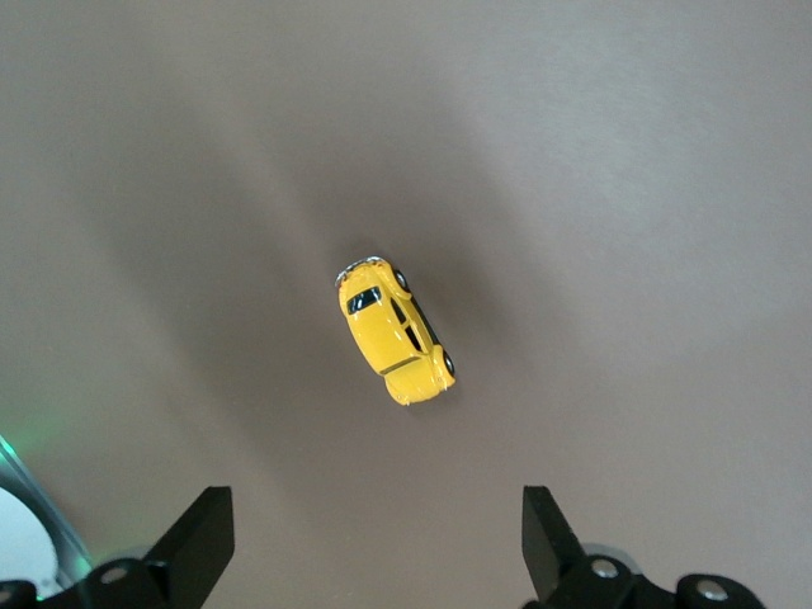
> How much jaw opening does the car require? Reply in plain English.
5.1 cm, roughly.
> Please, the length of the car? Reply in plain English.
It comes to about 10.7 cm.
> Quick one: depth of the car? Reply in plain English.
31.8 cm from the camera.
